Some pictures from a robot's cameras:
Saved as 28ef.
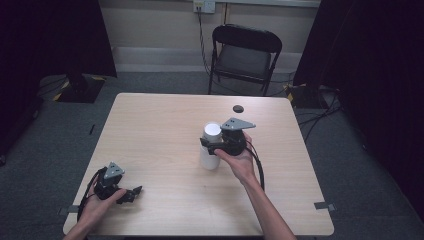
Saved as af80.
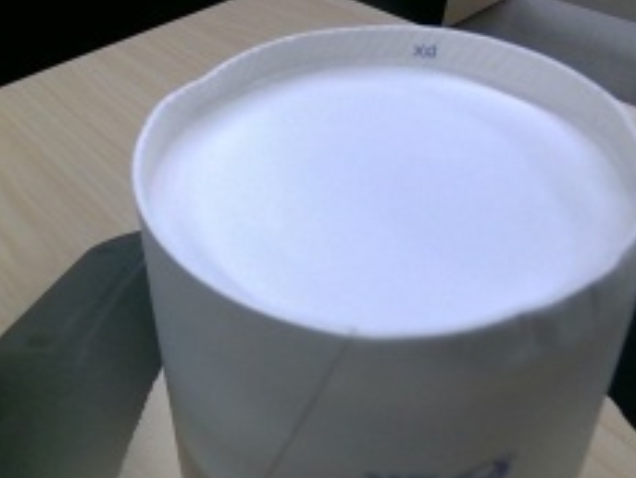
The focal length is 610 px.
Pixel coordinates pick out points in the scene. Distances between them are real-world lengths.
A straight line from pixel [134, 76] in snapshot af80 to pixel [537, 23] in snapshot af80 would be 1477 mm long.
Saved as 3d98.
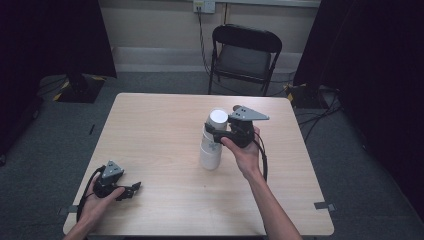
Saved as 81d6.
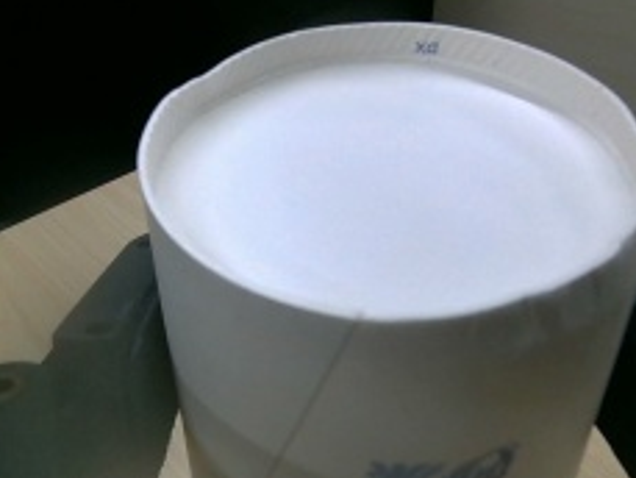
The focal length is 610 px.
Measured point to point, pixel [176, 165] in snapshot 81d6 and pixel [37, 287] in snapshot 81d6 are 418 mm apart.
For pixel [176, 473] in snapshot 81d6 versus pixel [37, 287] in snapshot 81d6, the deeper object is pixel [37, 287] in snapshot 81d6.
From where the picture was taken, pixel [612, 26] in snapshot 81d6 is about 1426 mm away.
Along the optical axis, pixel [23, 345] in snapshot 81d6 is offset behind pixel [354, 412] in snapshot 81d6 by 339 mm.
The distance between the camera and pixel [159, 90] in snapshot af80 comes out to 444 mm.
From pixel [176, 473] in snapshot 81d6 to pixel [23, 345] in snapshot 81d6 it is 155 mm.
